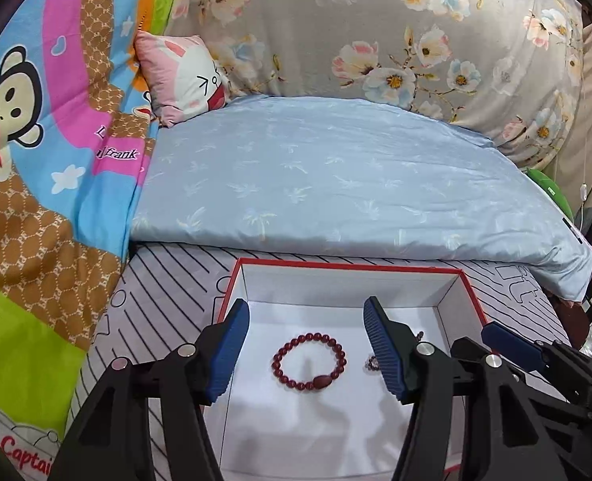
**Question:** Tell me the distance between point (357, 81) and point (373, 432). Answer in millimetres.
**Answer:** Best guess: 1048 millimetres.

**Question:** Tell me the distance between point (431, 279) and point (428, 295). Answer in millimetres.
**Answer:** Best guess: 28 millimetres.

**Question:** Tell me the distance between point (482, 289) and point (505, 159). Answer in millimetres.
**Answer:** Best guess: 918 millimetres.

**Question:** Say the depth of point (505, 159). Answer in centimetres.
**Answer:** Estimated at 74.1 centimetres.

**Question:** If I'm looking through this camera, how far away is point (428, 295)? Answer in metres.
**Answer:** Roughly 0.238 metres from the viewpoint.

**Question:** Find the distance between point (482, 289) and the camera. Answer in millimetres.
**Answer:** Point (482, 289) sits about 267 millimetres away.

